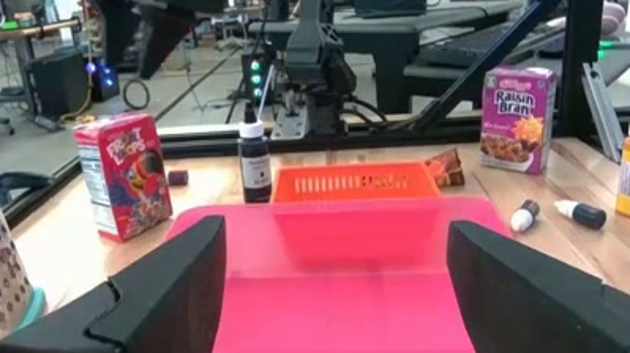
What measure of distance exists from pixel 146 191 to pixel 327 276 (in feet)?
0.755

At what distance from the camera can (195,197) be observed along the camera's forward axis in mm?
664

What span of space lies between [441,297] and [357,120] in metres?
0.452

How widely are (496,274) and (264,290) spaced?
402 millimetres

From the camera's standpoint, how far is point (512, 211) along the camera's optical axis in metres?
0.582

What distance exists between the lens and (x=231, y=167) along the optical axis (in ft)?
2.472

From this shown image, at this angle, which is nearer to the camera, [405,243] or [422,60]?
[405,243]

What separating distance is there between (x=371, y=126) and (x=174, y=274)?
30.85 inches

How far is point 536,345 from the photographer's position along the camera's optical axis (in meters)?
0.078

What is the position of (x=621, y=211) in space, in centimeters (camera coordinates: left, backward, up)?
(-32.0, -54.9, -3.6)

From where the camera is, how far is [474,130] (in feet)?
2.654

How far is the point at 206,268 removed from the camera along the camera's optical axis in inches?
3.48

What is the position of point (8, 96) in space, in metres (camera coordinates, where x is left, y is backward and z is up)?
(2.381, -3.815, 0.618)

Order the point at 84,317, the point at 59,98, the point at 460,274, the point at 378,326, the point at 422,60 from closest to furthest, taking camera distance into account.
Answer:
the point at 84,317 < the point at 460,274 < the point at 378,326 < the point at 422,60 < the point at 59,98

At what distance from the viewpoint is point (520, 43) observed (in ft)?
2.620

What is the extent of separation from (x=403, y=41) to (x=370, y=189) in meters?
0.580

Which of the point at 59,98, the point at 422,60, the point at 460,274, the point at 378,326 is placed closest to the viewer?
the point at 460,274

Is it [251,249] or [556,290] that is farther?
[251,249]

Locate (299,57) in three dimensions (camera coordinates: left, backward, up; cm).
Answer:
(2.2, -69.7, 16.5)

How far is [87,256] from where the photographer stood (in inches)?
21.70

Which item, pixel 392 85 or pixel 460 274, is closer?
pixel 460 274

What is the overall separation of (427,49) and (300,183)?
0.570 metres

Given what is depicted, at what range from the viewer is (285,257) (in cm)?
49.0
